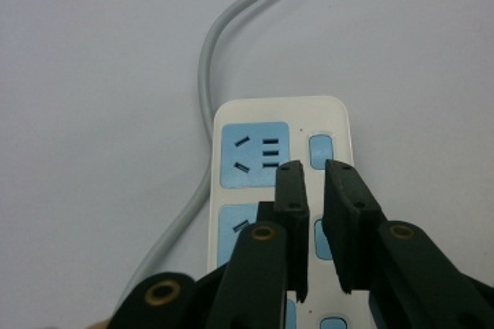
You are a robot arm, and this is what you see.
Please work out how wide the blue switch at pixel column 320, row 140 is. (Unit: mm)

11 mm

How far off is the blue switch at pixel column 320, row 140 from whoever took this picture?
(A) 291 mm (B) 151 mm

B

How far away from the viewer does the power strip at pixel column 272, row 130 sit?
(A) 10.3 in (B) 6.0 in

B

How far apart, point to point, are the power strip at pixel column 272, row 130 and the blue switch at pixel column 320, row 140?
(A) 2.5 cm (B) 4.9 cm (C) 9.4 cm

A

